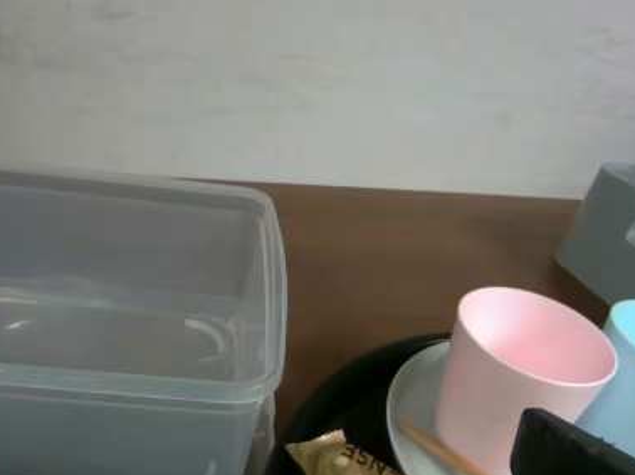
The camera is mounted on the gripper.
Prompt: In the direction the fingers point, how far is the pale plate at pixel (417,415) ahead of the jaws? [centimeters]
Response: 18.7 centimeters

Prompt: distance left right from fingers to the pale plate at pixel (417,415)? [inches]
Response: Right by 4.0 inches

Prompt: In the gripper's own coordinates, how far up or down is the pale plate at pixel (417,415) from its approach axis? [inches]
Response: Down by 6.7 inches

